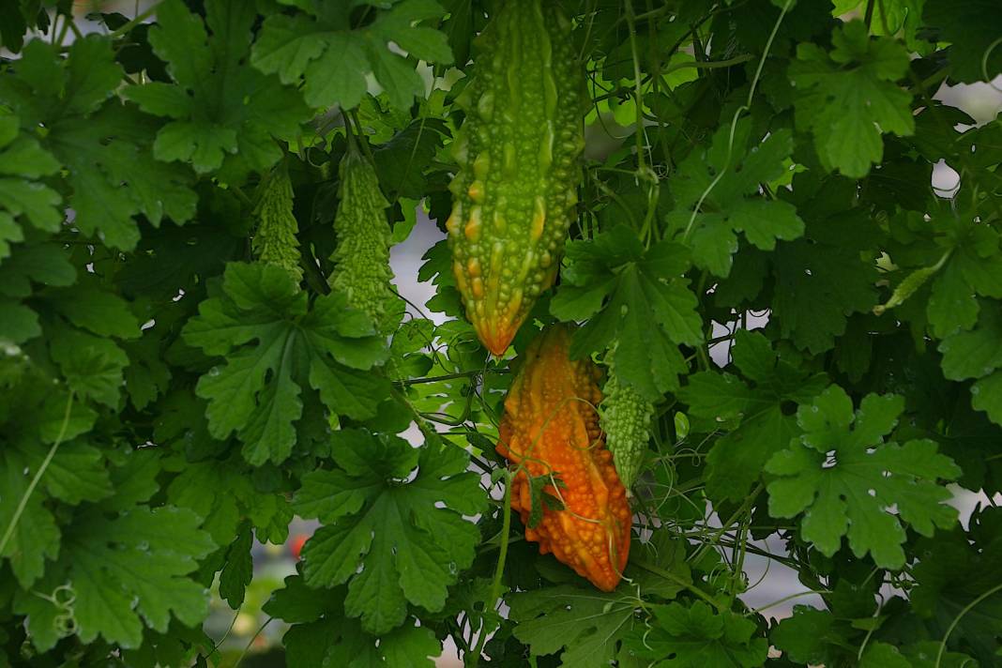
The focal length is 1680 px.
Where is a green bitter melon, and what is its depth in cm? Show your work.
Location: (363, 238)
Opposite edges: (353, 146), (381, 328)
Size in the image = √((381 - 353)² + (328 - 146)²) = 184 px
Physical size ≈ 10.9 cm
Distance = focal length · physical size / size in the image = 1680 · 10.9 / 184 = 99.5 cm
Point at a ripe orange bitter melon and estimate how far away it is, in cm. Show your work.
Location: (568, 456)
Opposite edges: (535, 340), (599, 588)
Size in the image = √((599 - 535)² + (588 - 340)²) = 256 px
Physical size ≈ 16.2 cm
Distance = focal length · physical size / size in the image = 1680 · 16.2 / 256 = 106.3 cm
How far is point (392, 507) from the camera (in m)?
0.989
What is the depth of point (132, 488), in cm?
93.6
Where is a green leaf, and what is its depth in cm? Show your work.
Location: (281, 358)
Opposite edges: (186, 326), (387, 392)
Size in the image = √((387 - 186)² + (392 - 326)²) = 212 px
Physical size ≈ 12.2 cm
Distance = focal length · physical size / size in the image = 1680 · 12.2 / 212 = 96.7 cm
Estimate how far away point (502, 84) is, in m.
1.001
